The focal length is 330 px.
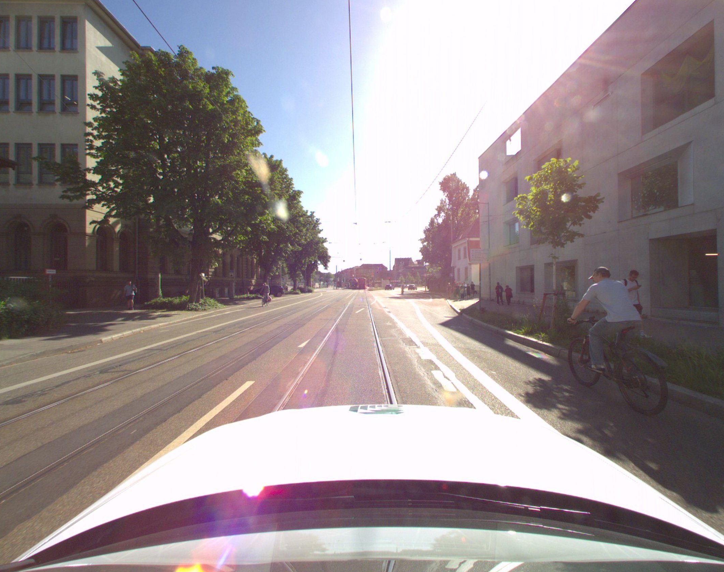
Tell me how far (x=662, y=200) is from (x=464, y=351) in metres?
14.8

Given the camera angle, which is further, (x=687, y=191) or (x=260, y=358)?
(x=687, y=191)

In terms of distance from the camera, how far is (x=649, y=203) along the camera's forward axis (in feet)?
48.5

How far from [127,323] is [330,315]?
8911mm

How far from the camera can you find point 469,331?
35.2 feet

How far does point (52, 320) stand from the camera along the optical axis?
12.2m

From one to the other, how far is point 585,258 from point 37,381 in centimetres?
2002

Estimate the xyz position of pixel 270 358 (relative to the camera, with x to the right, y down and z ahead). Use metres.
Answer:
(-1.87, 1.47, 6.89)

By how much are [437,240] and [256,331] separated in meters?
58.4

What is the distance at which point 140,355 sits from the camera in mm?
7769

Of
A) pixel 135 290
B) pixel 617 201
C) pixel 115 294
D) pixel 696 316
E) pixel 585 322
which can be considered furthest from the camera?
pixel 115 294

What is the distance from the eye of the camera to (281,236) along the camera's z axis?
35579 mm

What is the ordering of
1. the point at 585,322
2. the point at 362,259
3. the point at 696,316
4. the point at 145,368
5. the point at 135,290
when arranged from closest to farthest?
the point at 585,322
the point at 145,368
the point at 696,316
the point at 135,290
the point at 362,259

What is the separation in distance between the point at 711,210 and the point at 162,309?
26.1 metres

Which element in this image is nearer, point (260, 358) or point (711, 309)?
point (260, 358)

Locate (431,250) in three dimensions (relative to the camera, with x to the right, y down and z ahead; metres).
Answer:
(14.26, -7.09, 66.58)

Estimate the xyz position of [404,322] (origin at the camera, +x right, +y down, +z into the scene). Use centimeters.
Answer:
(169, 143, 1295)

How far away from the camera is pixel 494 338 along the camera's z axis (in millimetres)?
9386

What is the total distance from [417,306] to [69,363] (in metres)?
18.7

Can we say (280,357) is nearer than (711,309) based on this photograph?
Yes

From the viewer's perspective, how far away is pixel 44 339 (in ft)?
33.9

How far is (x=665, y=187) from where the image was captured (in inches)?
586

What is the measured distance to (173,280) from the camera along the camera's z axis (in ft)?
95.1
